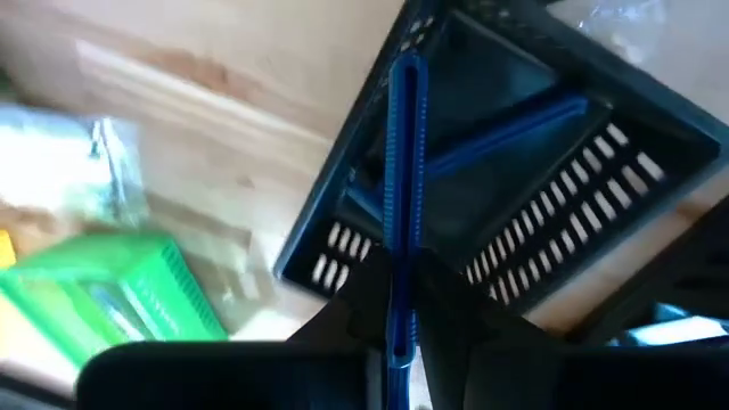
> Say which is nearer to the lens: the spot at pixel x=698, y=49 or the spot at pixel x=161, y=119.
spot at pixel x=698, y=49
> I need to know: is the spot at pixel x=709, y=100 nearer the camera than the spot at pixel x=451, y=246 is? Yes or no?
yes
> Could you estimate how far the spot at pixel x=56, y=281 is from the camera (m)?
0.275
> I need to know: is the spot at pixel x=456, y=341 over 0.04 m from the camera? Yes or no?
yes
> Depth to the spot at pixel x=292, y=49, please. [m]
0.173
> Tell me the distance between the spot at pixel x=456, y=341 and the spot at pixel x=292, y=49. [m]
0.156
